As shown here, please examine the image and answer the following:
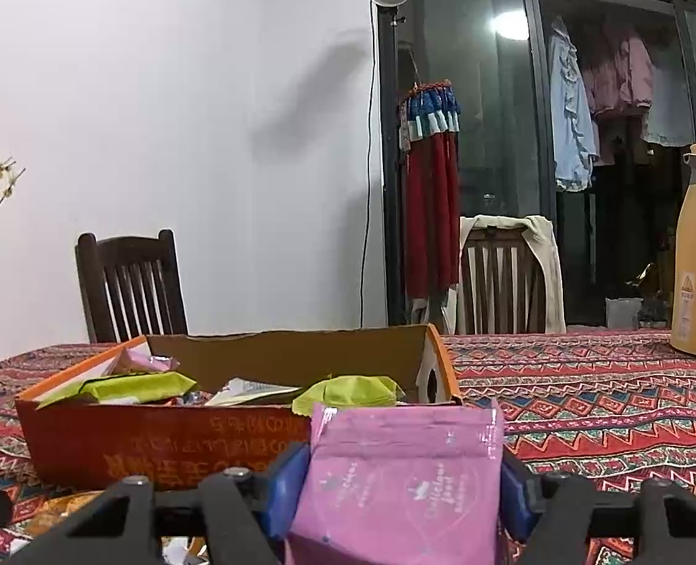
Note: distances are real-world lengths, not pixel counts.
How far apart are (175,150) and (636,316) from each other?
11.422 ft

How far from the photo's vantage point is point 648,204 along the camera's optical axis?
10.415ft

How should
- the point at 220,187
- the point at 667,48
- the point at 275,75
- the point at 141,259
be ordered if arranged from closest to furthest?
the point at 141,259 < the point at 220,187 < the point at 275,75 < the point at 667,48

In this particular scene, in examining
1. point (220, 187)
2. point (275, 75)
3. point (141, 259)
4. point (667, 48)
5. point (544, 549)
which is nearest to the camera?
point (544, 549)

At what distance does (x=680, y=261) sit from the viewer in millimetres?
540

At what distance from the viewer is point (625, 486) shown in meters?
0.238

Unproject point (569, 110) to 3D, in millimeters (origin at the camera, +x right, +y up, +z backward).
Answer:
(1214, 1017, -2285)

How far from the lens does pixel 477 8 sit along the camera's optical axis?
196.6cm

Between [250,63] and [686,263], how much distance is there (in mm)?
1992

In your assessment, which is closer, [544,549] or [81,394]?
[544,549]

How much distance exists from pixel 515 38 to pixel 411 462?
237.5cm

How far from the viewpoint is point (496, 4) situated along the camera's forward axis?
1.940m

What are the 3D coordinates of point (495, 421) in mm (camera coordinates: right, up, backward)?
(40, -37, -117)

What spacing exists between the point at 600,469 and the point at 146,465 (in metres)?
0.311

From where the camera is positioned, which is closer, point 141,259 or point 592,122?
point 141,259

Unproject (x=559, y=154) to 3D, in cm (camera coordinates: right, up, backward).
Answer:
(110.4, 71.9, -223.0)

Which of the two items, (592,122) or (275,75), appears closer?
(275,75)

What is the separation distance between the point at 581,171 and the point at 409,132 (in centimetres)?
133.7

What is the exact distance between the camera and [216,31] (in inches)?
63.74

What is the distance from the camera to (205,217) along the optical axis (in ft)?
5.285

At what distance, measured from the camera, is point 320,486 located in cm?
10.5

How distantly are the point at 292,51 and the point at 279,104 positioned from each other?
27.7 centimetres

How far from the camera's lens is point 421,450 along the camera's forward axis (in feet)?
0.366
